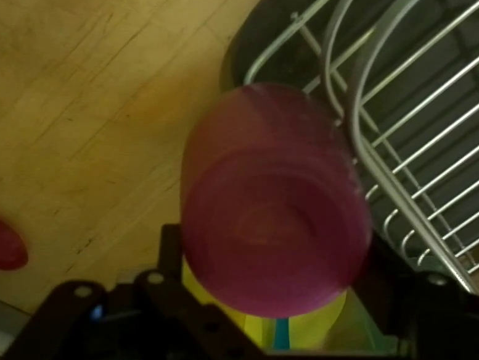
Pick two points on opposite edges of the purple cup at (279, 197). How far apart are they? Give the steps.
Physical size: about 5.7 cm
Edge pixels: (182, 232), (355, 171)
Apparent size = sqrt((355 - 182)^2 + (232 - 171)^2) = 183 px
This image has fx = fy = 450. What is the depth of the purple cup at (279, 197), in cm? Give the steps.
Depth = focal length * physical size / apparent size = 450 * 5.7 / 183 = 14.0 cm
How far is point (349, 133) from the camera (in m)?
0.161
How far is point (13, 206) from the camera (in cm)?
29.2
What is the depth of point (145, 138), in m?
0.282
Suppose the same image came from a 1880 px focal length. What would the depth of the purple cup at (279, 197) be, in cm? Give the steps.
Depth = focal length * physical size / apparent size = 1880 * 5.7 / 183 = 58.6 cm
